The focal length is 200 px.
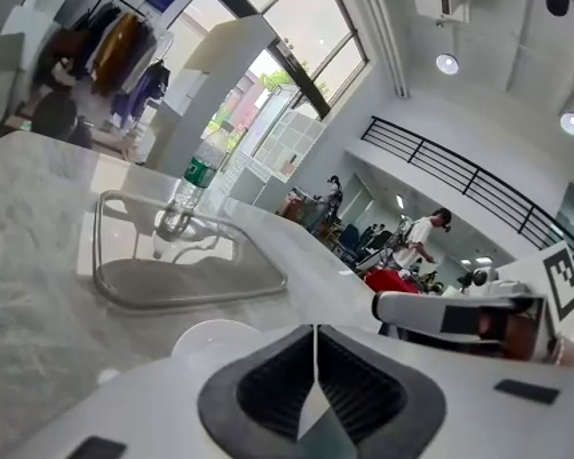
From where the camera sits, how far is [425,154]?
399.5 centimetres

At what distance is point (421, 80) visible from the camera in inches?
163.83

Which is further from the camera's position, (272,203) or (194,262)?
(272,203)

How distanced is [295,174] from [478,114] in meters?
4.983

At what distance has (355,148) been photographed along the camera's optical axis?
4905 millimetres

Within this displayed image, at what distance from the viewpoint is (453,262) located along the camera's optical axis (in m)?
5.665

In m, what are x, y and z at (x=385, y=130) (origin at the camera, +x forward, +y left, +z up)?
(4.669, -2.600, 2.711)

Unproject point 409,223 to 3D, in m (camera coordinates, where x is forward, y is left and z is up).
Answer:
(1.984, -1.352, 0.062)

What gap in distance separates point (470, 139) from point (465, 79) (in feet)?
6.307

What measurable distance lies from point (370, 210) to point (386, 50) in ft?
16.667

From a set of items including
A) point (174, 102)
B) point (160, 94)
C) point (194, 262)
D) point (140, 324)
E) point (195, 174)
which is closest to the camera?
point (140, 324)

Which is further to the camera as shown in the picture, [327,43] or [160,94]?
[327,43]

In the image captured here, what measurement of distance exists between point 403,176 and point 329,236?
2488mm

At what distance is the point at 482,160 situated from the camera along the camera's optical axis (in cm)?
316.5

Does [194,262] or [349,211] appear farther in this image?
[349,211]

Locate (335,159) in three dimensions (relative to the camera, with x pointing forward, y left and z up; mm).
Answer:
(5037, -1269, 1871)

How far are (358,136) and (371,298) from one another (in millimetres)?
5379

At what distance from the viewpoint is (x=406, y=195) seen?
494.4 cm

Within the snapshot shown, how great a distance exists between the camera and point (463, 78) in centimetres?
331.0

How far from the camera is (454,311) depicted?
0.113 metres

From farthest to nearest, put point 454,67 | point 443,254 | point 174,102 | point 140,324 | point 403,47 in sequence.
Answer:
1. point 443,254
2. point 403,47
3. point 454,67
4. point 174,102
5. point 140,324

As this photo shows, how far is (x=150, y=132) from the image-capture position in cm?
188.5

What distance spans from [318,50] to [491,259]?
263.17 inches
